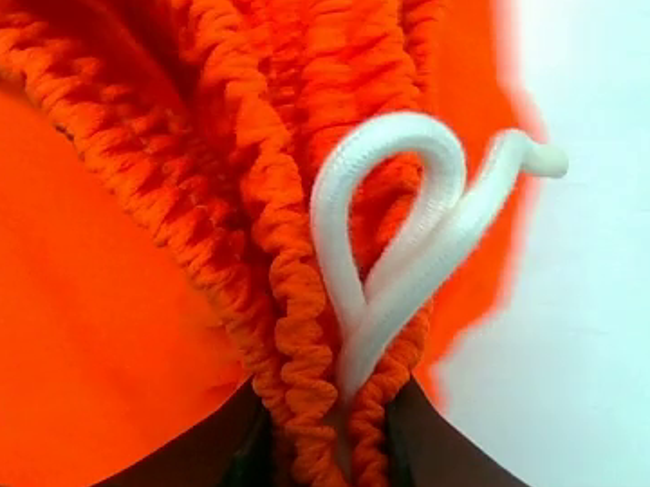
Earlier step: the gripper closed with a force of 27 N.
What's the distance to the bunched elastic waistband at (206, 85) from the camera position? Report lengths in centimetres.
=> 12.9 centimeters
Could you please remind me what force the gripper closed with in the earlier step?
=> The gripper closed with a force of 27 N.
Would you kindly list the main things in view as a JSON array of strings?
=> ["bunched orange fabric", "white cord", "dark gripper fingers", "pale white surface"]
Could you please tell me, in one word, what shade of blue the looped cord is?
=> White
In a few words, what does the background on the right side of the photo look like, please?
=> A plain, pale white surface
Compared with the spot at (300, 220), is the spot at (383, 58) closer to the camera?
=> no
